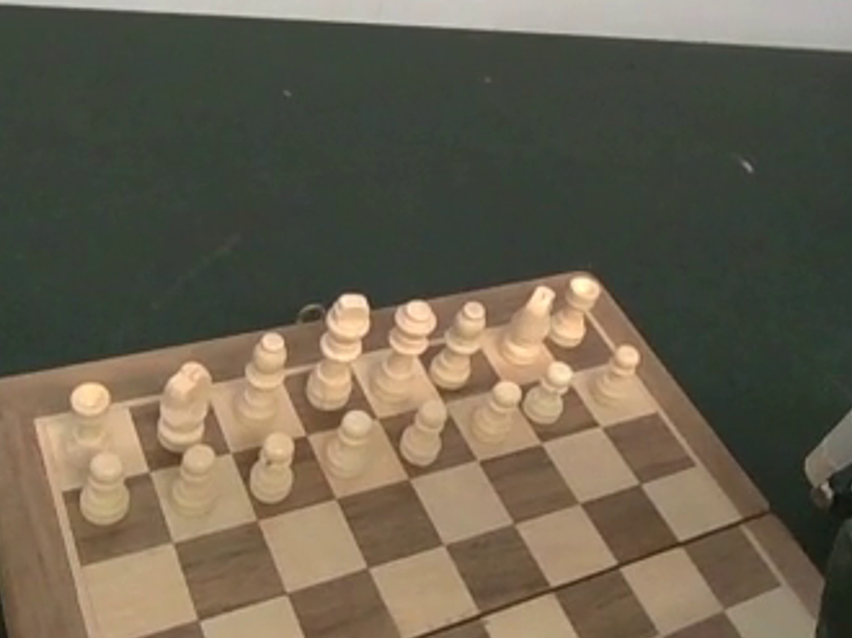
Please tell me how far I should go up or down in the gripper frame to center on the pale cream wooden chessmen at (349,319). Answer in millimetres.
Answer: It's 116mm down.
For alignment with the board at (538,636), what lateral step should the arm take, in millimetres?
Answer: Something like 44mm to the right.
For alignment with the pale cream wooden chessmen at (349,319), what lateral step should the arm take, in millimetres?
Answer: Something like 23mm to the left.
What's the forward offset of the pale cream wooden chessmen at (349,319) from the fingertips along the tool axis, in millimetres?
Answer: 250mm more.
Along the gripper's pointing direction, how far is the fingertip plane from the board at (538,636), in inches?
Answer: 7in more.
